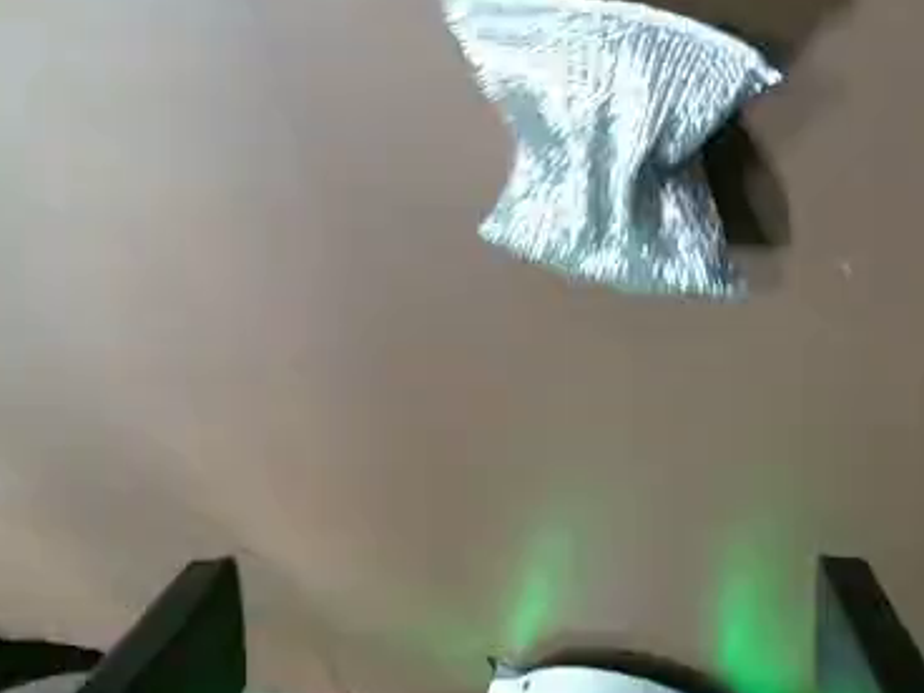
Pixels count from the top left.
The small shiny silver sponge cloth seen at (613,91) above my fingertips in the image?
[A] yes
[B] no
A
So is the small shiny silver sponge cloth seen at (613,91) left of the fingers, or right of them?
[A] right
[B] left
A
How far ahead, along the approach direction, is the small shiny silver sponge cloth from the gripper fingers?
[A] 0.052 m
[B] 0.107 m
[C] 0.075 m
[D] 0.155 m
D
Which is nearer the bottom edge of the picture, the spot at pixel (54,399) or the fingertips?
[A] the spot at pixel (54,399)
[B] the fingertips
B
